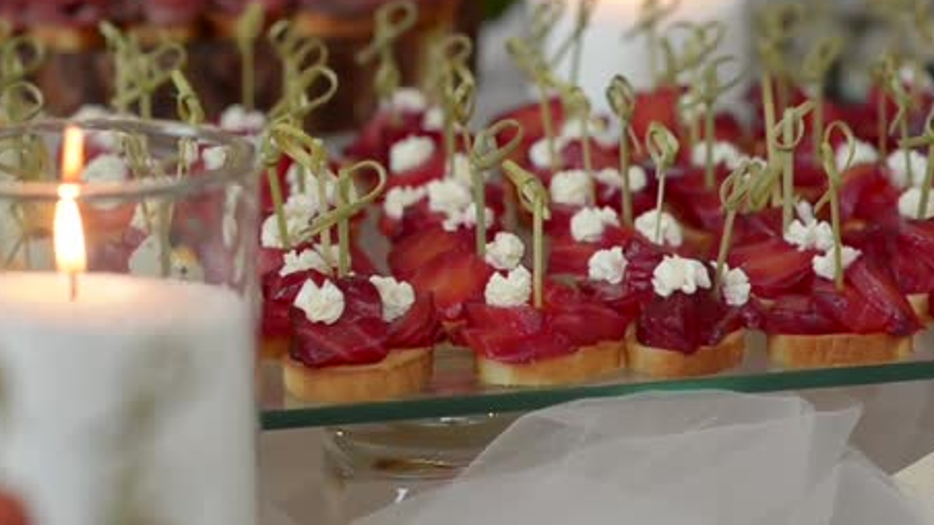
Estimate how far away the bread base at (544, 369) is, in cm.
98.1
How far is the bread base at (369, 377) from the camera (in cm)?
96.3
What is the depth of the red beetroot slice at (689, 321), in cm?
98.7
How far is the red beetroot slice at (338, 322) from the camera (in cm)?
96.6
